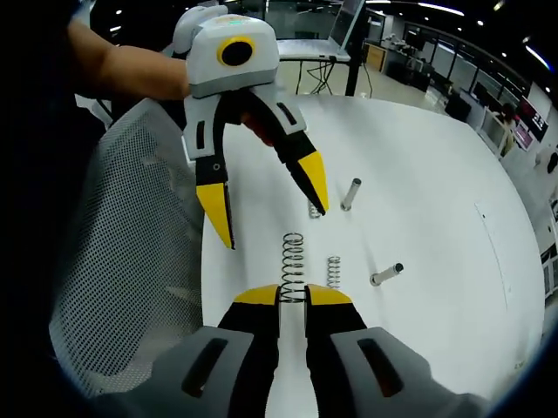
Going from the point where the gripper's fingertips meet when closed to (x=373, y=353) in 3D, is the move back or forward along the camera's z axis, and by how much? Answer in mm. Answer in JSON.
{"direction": "back", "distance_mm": 82}

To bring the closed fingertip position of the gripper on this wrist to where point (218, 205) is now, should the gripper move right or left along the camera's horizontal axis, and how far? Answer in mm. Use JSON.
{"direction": "left", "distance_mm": 50}

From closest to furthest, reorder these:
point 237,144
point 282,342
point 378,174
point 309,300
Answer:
point 309,300
point 282,342
point 378,174
point 237,144

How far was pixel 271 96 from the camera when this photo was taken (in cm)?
13.7

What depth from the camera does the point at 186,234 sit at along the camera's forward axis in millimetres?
248

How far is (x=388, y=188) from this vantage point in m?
0.284

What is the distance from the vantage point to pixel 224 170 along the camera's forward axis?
12.4cm

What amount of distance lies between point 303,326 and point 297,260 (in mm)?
81

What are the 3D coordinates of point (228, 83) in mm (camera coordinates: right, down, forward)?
(-45, -97, 117)

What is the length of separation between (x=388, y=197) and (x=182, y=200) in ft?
1.082

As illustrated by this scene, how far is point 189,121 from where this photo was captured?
12.1 centimetres

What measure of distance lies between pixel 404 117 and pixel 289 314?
61.7 cm

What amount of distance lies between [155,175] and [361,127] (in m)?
0.430

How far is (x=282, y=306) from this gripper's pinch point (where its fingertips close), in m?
0.080

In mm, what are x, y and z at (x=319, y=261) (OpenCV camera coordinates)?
(41, 67, 217)

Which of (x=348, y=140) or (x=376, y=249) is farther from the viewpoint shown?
(x=348, y=140)

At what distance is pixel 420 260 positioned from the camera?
20.9 centimetres

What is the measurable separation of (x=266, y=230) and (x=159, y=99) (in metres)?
0.258

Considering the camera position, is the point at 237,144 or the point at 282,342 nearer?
the point at 282,342

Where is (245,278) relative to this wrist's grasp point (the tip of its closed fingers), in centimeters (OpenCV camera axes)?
(-5.2, 2.3, 8.0)

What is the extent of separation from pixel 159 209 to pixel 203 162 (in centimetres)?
14.8

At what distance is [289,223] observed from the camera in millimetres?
247

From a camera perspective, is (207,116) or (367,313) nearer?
(207,116)

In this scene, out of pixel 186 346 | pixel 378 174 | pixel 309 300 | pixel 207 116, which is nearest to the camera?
pixel 186 346

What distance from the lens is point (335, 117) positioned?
411 millimetres

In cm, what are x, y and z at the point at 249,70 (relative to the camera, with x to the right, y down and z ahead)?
(-2.7, -10.3, 11.0)

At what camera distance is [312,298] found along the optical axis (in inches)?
3.55
